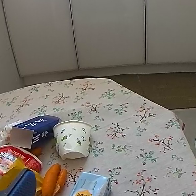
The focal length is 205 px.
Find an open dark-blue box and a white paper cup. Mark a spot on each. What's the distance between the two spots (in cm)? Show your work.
Open dark-blue box: at (35, 130), depth: about 37.2 cm
White paper cup: at (73, 139), depth: about 39.9 cm
Offset in the image plane: about 7.3 cm
Depth offset = 39.9 - 37.2 = 2.7 cm
Total distance = sqrt(offset in the image plane^2 + depth offset^2) = sqrt(7.3^2 + 2.7^2) = 7.8 cm
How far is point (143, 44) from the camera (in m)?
1.116
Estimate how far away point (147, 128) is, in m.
0.463
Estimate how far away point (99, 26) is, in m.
1.037
